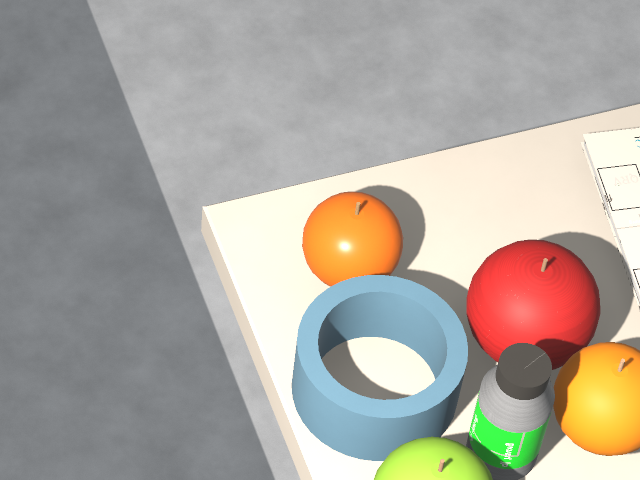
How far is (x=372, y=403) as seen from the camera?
123.5 centimetres

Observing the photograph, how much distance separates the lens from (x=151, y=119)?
8.004 ft

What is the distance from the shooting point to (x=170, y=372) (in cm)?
223.9

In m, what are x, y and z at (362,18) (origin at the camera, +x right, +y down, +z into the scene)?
(0.050, -0.263, 2.556)

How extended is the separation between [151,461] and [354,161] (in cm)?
45.2

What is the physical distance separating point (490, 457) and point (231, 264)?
0.697 feet

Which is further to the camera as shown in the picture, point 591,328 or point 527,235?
point 527,235

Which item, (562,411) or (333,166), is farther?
(333,166)

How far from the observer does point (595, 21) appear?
2.582 m

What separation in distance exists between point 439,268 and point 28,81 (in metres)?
1.193

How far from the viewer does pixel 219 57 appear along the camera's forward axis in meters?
2.503

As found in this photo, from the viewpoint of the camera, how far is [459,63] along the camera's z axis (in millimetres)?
2525

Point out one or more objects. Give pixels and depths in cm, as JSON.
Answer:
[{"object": "bottle", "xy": [513, 412], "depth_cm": 121.1}]

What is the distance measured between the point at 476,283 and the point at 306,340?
0.360ft

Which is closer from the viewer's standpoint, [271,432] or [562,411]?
[562,411]

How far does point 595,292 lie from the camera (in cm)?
128.2

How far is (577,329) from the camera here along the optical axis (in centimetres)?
126.8

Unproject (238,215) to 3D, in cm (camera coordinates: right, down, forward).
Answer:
(-5.2, -1.6, 136.8)
